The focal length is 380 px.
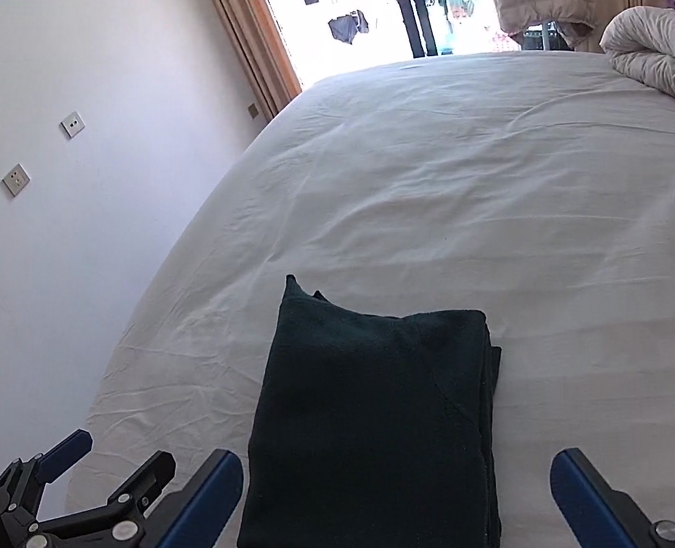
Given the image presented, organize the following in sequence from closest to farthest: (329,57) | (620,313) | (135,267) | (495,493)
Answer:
1. (495,493)
2. (620,313)
3. (135,267)
4. (329,57)

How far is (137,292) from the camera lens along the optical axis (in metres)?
1.41

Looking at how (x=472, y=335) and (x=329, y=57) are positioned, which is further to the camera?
(x=329, y=57)

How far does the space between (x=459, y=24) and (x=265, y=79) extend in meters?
1.64

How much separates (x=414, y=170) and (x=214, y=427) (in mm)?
530

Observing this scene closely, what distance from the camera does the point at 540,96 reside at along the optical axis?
2.605ft

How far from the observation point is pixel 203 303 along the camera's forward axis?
58.7 cm

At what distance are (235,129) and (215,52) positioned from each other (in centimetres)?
52.1

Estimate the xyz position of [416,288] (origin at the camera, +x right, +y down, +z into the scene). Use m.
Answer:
(0.096, 0.017, 0.455)

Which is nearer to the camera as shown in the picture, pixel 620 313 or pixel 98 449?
pixel 620 313

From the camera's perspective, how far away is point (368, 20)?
9.734 feet

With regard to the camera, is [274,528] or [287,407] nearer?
[274,528]

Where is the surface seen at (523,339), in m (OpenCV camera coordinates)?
(0.191, 0.064, 0.354)

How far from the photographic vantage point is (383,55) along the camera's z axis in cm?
288.2

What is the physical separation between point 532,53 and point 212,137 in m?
1.59

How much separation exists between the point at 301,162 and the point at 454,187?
39.5cm

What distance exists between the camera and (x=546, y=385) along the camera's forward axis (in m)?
0.31

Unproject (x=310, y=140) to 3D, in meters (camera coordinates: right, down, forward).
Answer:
(-0.076, -0.348, 0.938)

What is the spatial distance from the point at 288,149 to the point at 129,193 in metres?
0.87

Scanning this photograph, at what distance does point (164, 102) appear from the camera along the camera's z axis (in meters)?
1.56

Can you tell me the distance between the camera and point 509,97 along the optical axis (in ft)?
2.73

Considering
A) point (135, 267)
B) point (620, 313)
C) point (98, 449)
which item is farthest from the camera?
point (135, 267)

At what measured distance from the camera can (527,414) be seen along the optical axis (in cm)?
29.6
